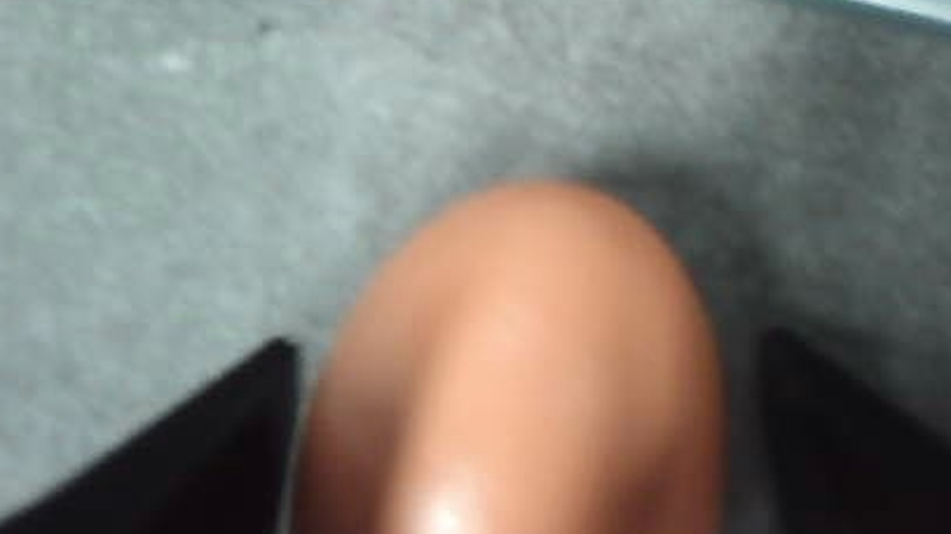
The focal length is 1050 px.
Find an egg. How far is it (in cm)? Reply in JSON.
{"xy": [514, 446], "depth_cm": 9.0}
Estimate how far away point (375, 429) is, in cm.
9.7
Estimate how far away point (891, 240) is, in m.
0.128
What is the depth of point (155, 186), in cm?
14.8
